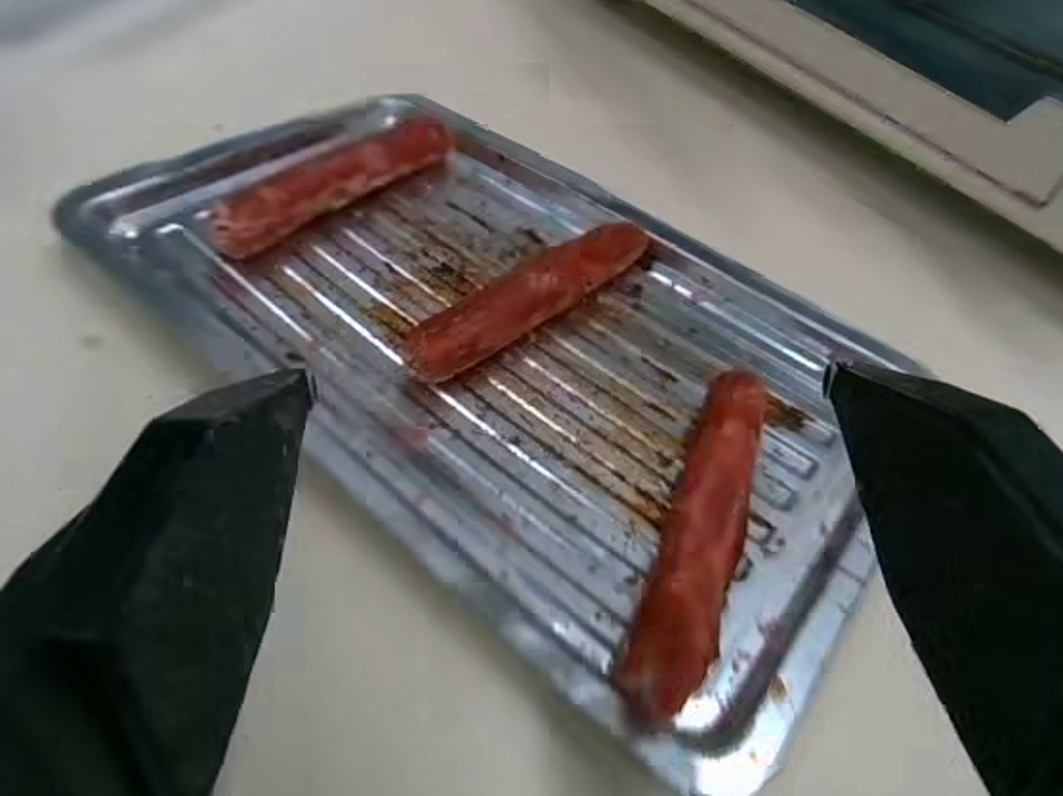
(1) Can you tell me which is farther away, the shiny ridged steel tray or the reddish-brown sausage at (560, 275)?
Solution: the reddish-brown sausage
